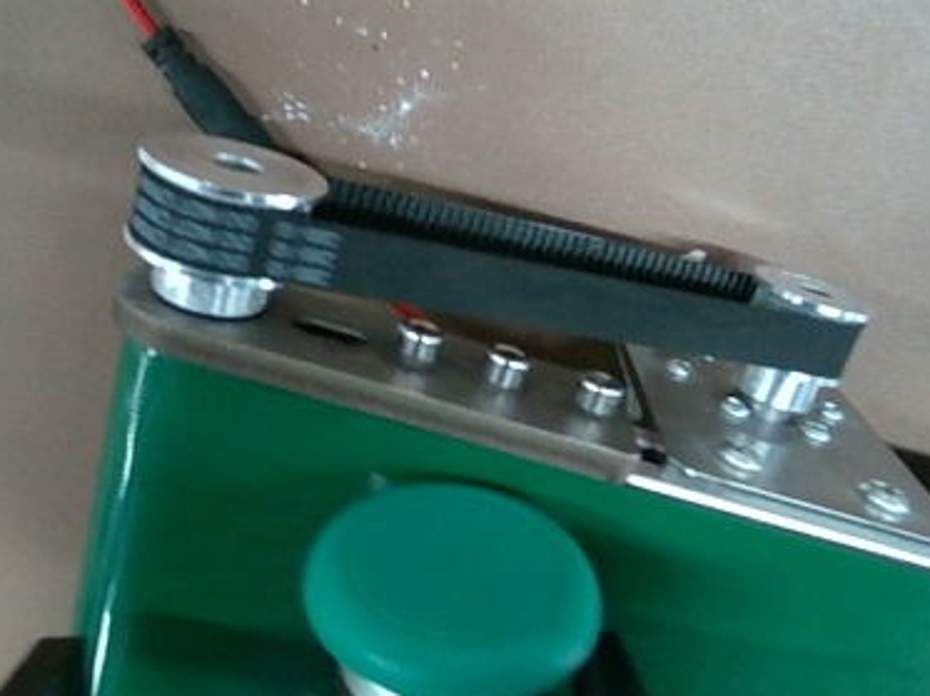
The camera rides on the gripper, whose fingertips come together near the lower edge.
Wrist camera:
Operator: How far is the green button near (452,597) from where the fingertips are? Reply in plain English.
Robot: Something like 4.7 cm.
